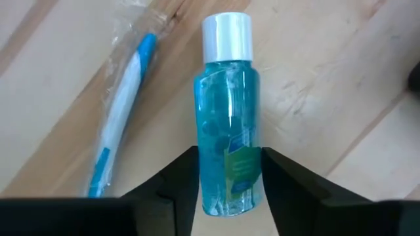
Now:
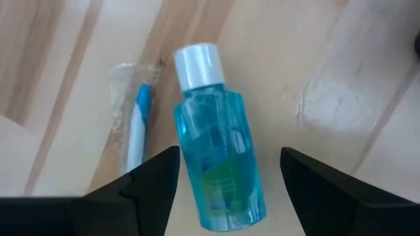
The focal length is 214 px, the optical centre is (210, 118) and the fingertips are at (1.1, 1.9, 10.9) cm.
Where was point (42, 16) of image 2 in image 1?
out of view
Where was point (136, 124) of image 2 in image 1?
[132, 76]
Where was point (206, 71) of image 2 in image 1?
[237, 45]
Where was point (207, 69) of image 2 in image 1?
[239, 42]
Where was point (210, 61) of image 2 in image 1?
[244, 34]
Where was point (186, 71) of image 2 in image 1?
[216, 39]
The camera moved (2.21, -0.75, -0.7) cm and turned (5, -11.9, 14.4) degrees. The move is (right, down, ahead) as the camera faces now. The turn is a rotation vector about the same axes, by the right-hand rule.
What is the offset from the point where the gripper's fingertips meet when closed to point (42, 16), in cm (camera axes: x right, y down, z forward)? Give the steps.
In image 1: out of view, so can't triangulate
Depth by eye ≈ 13.4 cm
Right of the camera = (x − centre x) × depth / focal length = (42 − 210) × 13.4 / 214 = -10.5 cm
Down from the camera = (y − centre y) × depth / focal length = (16 − 118) × 13.4 / 214 = -6.4 cm
From the fingertips = (right, down, depth) − fingertips = (-10.5, -6.4, 13.4) − (1.1, 1.9, 10.9) = (-11.6, -8.3, 2.5) cm
If I closed now, would that point be between the fingertips? no
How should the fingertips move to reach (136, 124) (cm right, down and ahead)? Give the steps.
In image 1: (132, 76)
Lens distortion: small
With the camera's turn undone = (132, 76) rotated by (-5, 11.9, -14.4) degrees = (174, 111)
Shift in x = 174 − 136 = 38 px
Pixels from centre = 174 − 210 = -36 px
Depth = (focal length × move right − pixels from centre × move ahead) / shift = (214 × 2.21 − (-36) × (-0.7)) / 38 = (472.94 − 25.2) / 38 = 447.74 / 38 = 11.8 cm
Right of the camera = (x − centre x) × depth / focal length = (136 − 210) × 11.8 / 214 = -4.1 cm
Down from the camera = (y − centre y) × depth / focal length = (124 − 118) × 11.8 / 214 = 0.3 cm
From the fingertips = (right, down, depth) − fingertips = (-4.1, 0.3, 11.8) − (1.1, 1.9, 10.9) = (-5.2, -1.6, 0.9) cm
If I closed now, would that point be between the fingertips? no
